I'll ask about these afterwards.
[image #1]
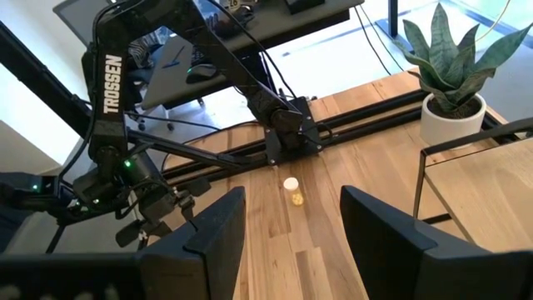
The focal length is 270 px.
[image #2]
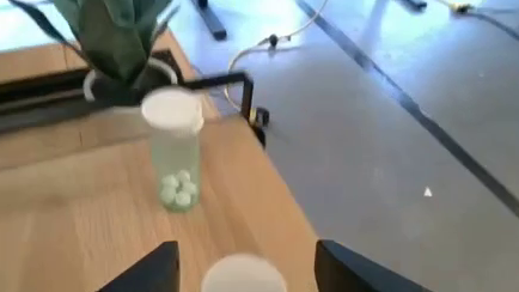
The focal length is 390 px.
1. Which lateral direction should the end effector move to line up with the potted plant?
Left.
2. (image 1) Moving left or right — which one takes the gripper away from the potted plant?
Left.
